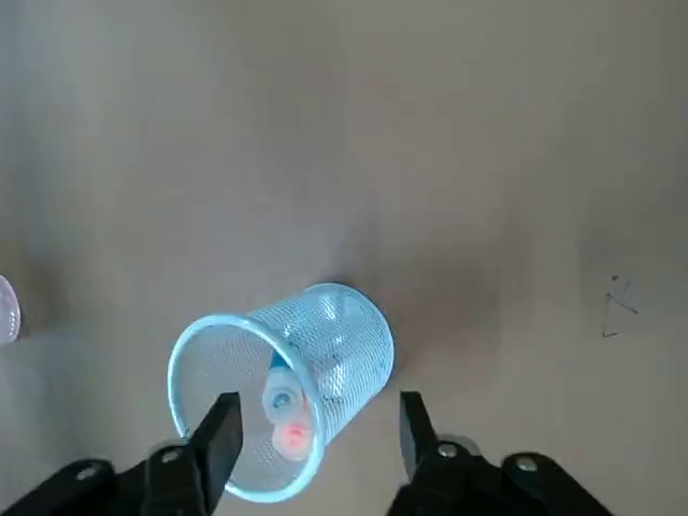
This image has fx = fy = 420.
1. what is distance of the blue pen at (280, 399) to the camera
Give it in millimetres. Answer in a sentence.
Seen from the camera, the blue pen at (280, 399) lies at a depth of 188 millimetres.
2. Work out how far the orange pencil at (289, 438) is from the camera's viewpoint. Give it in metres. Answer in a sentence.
The distance between the lens and the orange pencil at (289, 438) is 0.190 metres.
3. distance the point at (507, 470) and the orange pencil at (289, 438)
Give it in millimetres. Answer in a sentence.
The segment joining the point at (507, 470) and the orange pencil at (289, 438) has a length of 116 millimetres.
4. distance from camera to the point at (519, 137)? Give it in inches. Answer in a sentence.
The distance between the lens and the point at (519, 137) is 8.1 inches.
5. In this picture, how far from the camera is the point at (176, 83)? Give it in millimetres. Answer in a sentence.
In this image, the depth of the point at (176, 83) is roughly 301 millimetres.
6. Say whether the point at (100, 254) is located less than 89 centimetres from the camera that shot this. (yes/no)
yes
